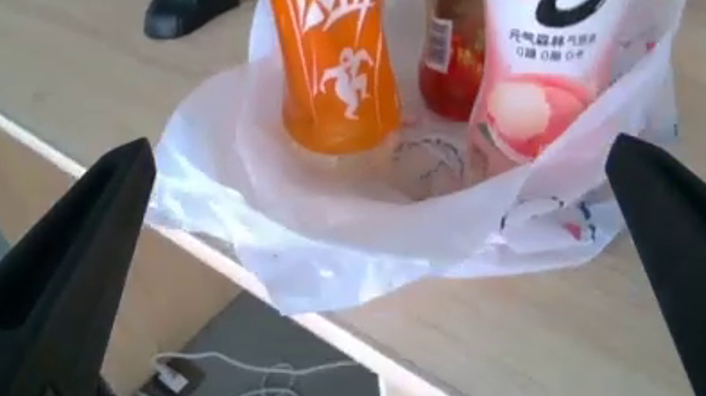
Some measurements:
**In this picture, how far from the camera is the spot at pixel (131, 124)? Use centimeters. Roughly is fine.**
About 41 centimeters

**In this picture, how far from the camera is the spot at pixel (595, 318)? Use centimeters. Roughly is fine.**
About 26 centimeters

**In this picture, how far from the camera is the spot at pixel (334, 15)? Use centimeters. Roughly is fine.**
About 27 centimeters

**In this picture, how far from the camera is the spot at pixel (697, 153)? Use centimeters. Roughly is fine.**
About 33 centimeters

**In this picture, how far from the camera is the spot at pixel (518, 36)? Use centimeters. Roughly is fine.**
About 21 centimeters

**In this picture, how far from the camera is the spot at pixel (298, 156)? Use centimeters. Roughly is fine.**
About 30 centimeters

